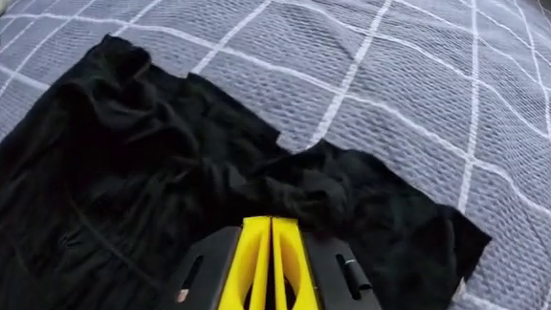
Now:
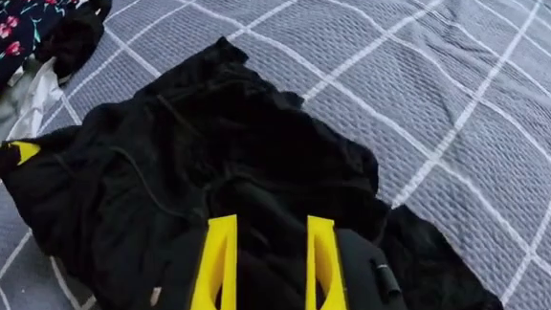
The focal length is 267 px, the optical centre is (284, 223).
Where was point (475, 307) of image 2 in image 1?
[435, 224]
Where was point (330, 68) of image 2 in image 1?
[218, 37]
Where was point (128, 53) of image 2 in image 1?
[18, 79]
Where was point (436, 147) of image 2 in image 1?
[341, 82]
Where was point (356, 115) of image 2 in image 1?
[252, 72]
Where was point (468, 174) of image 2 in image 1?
[380, 98]
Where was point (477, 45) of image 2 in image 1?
out of view
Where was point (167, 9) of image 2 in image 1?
[52, 28]
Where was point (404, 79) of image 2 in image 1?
[294, 32]
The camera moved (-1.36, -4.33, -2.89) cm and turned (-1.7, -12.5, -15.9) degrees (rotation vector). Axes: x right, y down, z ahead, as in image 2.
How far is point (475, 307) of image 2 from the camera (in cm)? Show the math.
Same point in image 1: (435, 224)
Lens distortion: too large to triangulate
Estimated depth ≈ 19.0 cm
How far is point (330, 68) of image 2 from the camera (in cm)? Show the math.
Same point in image 1: (218, 37)
Lens distortion: too large to triangulate
Estimated depth ≈ 29.6 cm
